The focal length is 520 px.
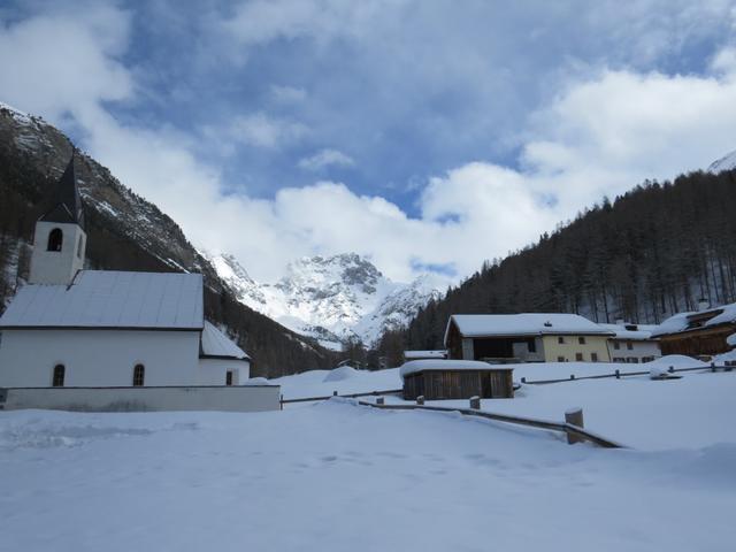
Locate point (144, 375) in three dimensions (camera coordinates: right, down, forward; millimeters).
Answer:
(-12796, 5691, 29578)

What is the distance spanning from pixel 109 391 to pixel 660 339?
5801cm

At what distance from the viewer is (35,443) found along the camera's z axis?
52.7 feet

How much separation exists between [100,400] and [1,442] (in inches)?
323

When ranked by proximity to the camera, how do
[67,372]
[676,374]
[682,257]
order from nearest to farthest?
1. [67,372]
2. [676,374]
3. [682,257]

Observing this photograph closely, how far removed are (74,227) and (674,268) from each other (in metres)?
79.6

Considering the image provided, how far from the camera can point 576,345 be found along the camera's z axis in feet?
185

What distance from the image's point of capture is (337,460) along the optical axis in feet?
35.3

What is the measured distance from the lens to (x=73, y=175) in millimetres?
37000

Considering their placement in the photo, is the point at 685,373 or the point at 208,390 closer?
the point at 208,390

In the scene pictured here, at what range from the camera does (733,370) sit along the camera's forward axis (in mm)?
33312

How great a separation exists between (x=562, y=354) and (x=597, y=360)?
4596 mm

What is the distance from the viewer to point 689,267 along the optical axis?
78.9m

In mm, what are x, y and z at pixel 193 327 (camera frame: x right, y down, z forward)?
(-10157, 2983, 30141)

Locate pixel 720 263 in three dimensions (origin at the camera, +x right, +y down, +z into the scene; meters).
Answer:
(50.36, -1.73, 73.88)

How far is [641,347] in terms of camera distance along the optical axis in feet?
217

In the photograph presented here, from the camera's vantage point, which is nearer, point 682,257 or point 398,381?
point 398,381

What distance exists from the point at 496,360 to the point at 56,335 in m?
38.3

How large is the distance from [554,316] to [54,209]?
1967 inches

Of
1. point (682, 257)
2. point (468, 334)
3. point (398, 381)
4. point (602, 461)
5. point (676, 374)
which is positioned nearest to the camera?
point (602, 461)

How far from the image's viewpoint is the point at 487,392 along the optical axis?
30.3 meters

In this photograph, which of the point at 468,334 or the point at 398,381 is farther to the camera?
the point at 468,334

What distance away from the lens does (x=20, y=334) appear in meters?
28.9
